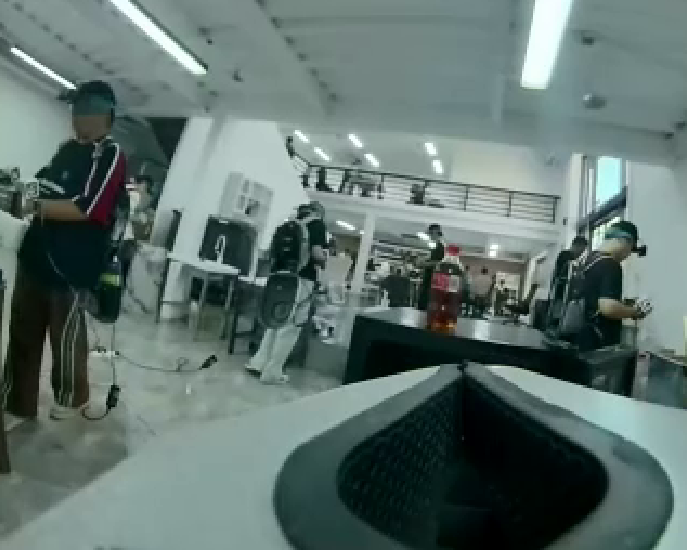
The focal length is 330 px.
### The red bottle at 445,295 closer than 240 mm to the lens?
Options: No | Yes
No

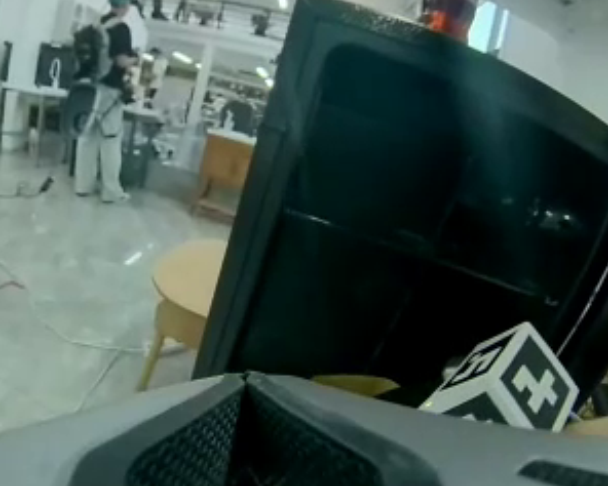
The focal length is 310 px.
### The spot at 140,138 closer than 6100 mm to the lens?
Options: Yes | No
Yes

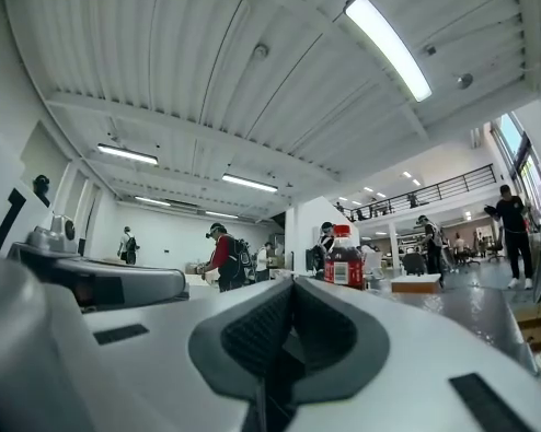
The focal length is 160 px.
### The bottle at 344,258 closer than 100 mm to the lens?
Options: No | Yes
No

